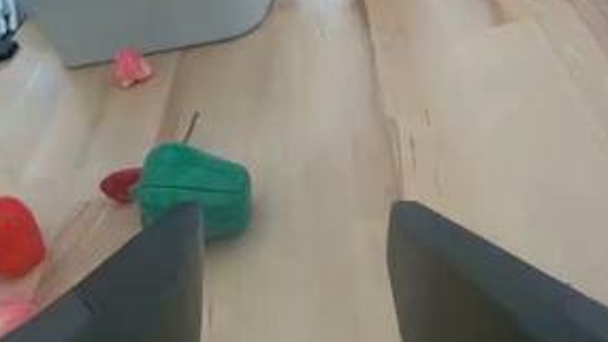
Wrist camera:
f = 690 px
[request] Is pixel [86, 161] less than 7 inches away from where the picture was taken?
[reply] nope
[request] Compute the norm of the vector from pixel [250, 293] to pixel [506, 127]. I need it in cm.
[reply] They're about 15 centimetres apart.
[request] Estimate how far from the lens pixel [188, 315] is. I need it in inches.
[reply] It's roughly 3 inches from the lens.
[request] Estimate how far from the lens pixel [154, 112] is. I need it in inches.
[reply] The camera is 18 inches from pixel [154, 112].
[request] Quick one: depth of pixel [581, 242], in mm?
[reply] About 277 millimetres from the camera.
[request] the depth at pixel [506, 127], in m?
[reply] Looks like 0.34 metres.
